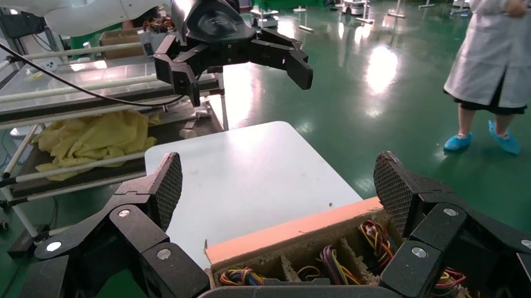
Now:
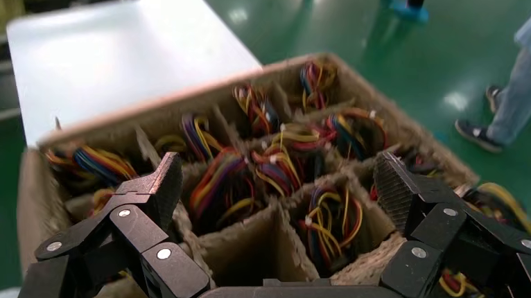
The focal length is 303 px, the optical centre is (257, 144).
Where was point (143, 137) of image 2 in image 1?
[287, 265]
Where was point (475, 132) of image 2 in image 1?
out of view
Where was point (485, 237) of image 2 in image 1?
on the gripper
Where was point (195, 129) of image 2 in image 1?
[333, 260]
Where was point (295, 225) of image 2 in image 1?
out of view
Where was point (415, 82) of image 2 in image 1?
[508, 202]
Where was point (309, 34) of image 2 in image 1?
[382, 150]
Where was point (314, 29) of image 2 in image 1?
[386, 146]
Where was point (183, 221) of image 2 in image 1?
out of view
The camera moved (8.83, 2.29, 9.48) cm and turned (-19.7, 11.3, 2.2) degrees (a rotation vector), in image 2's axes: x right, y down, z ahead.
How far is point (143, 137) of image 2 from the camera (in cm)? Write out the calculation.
Match in image 1: (287, 265)
Lens distortion: small
With the camera's turn undone = (287, 265) rotated by (19.7, -11.3, -2.2) degrees = (229, 155)
Shift in x = 229 - 143 = 86 px
Pixels from centre = 229 - 257 = -28 px
Depth = (focal length × move right - pixels from centre × move ahead) / shift = (303 × 8.83 - (-28) × 9.48) / 86 = (2675.49 - (-265.44)) / 86 = 2940.93 / 86 = 34.2 cm
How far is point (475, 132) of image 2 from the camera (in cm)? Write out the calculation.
Match in image 1: out of view, so can't triangulate
Depth ≈ 151.1 cm
